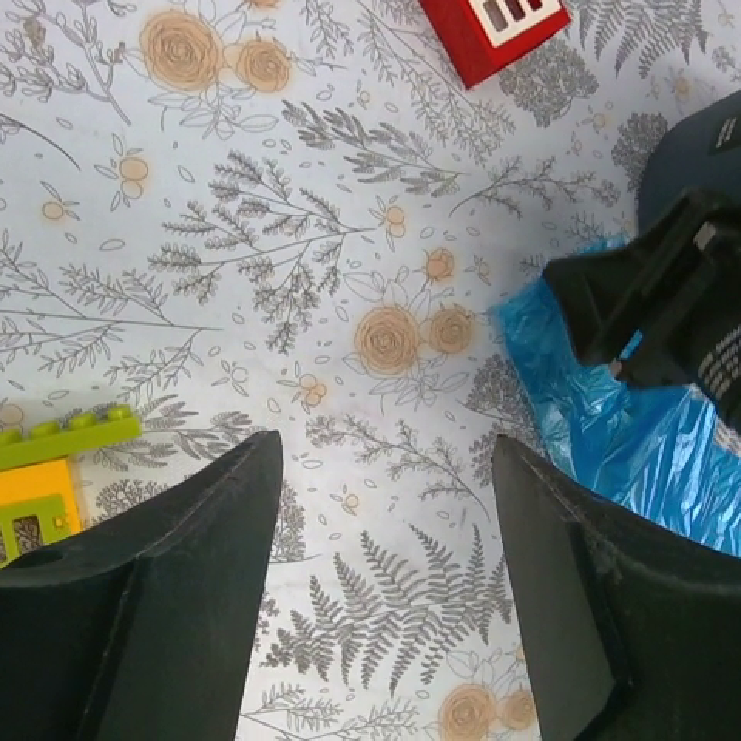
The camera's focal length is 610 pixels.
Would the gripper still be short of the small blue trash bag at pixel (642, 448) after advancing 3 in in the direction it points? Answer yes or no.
Yes

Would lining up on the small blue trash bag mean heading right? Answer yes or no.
Yes

